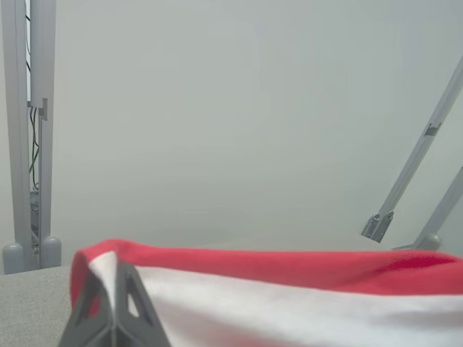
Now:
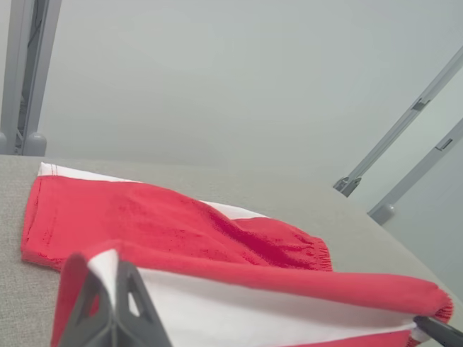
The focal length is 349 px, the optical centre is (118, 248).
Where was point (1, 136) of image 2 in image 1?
[17, 246]
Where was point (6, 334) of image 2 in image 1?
out of view
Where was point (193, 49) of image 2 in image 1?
[184, 133]
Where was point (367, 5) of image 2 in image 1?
[346, 55]
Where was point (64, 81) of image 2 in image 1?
[68, 187]
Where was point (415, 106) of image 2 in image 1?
[427, 132]
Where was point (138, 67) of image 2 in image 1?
[135, 160]
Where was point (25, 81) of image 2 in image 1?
[32, 193]
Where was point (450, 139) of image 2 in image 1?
out of view
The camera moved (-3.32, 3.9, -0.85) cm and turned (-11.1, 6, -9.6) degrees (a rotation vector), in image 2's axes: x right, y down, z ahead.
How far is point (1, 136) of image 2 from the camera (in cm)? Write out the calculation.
Same point in image 1: (17, 246)
Lens distortion: small
Corrected for the turn = (17, 246) rotated by (11.1, -6, 9.6) degrees = (-19, 155)
Disparity in x = -19 - 1 = -20 px
Pixels from centre = -19 - 118 = -137 px
Depth = (focal length × move right - pixels from centre × move ahead) / disparity = (349 × (-3.32) - (-137) × (-0.85)) / (-20) = (-1158.68 - 116.45) / (-20) = -1275.13 / (-20) = 63.8 cm
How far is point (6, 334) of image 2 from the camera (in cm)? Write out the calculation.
Same point in image 1: out of view, so can't triangulate
Depth ≈ 22.4 cm
